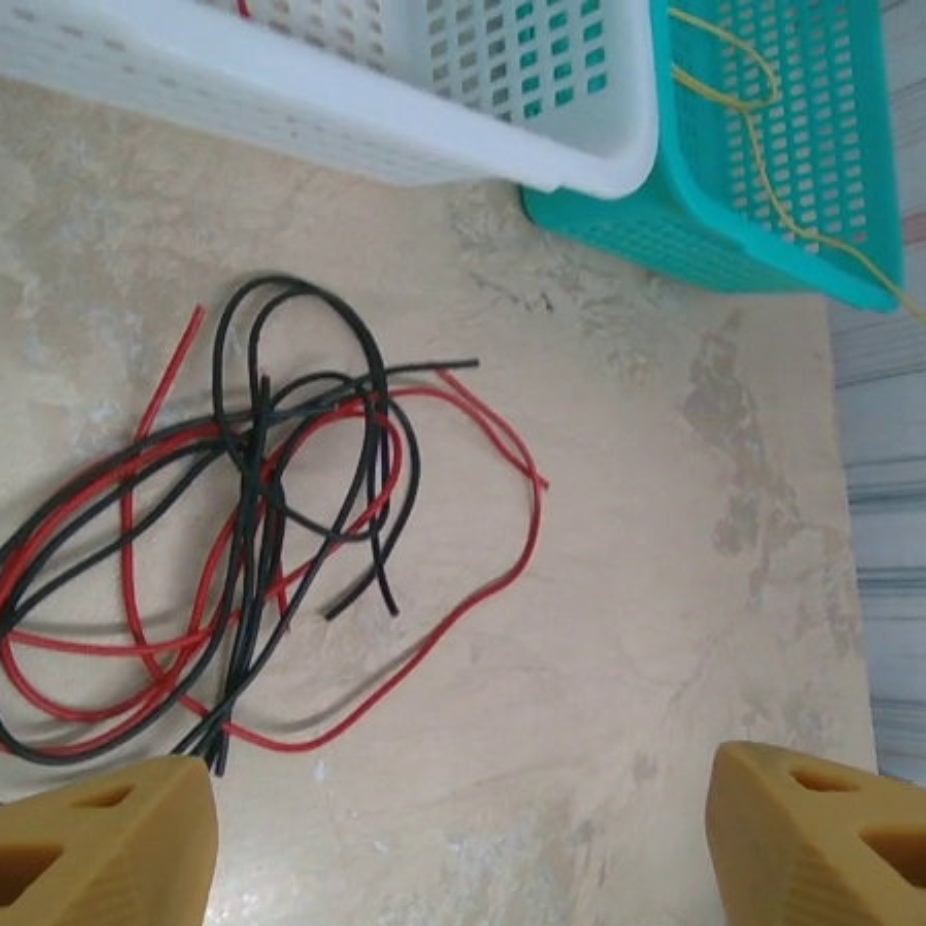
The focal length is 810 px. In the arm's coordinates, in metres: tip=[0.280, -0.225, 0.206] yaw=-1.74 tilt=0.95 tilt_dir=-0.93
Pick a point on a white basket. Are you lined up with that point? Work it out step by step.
White basket: at (394, 91)
Where the gripper would land if lowered straight down: (1, 693)
Error right in the image ≈ 0.053 m
Error up in the image ≈ 0.160 m
Image right, in the arm's axes = (cos(yaw), sin(yaw)) = (cos(-1.74), sin(-1.74)) = (-0.168, -0.986)
Image up, in the arm's axes = (-sin(yaw), cos(yaw)) = (0.986, -0.168)
Move = error right * image right + error up * image up = 0.053 * (-0.168, -0.986) + 0.160 * (0.986, -0.168) = (0.149, -0.079) m
New position = tip + move = (0.280, -0.225) + (0.149, -0.079) = (0.429, -0.304) m
Length of the move = sqrt(0.149^2 + (-0.079)^2) = 0.169 m
Lined up (within 0.02 m)? 0.169 >= 0.02, so no
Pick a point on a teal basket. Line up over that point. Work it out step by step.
Teal basket: at (700, 225)
Where the gripper would land if lowered straight down: (1, 693)
Error right in the image ≈ 0.215 m
Error up in the image ≈ 0.183 m
Image right, in the arm's axes = (cos(yaw), sin(yaw)) = (cos(-1.74), sin(-1.74)) = (-0.168, -0.986)
Image up, in the arm's axes = (-sin(yaw), cos(yaw)) = (0.986, -0.168)
Move = error right * image right + error up * image up = 0.215 * (-0.168, -0.986) + 0.183 * (0.986, -0.168) = (0.144, -0.243) m
New position = tip + move = (0.280, -0.225) + (0.144, -0.243) = (0.424, -0.468) m
Length of the move = sqrt(0.144^2 + (-0.243)^2) = 0.282 m
Lined up already (within 0.02 m)? 0.282 >= 0.02, so no
